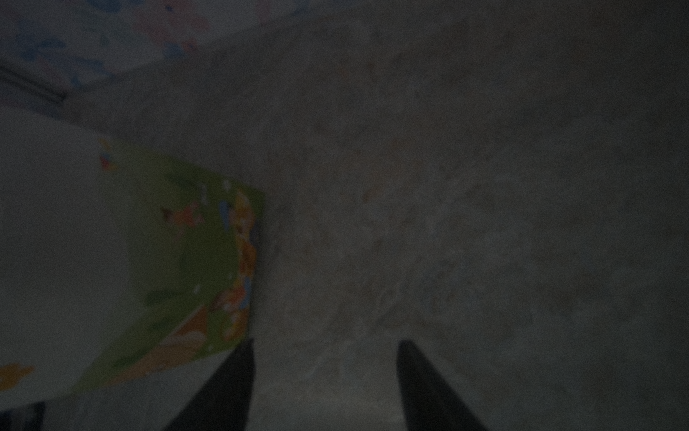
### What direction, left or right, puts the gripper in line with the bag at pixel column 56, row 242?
Left, no doubt.

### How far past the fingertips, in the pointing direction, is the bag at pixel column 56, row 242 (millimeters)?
Looks like 54 mm.

